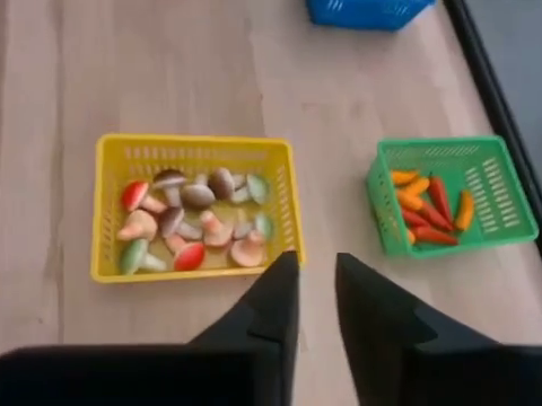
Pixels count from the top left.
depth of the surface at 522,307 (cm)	38.0
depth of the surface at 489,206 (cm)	38.7
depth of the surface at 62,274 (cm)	29.1
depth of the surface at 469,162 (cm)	39.8
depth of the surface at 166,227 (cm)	29.9
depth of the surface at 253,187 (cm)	32.5
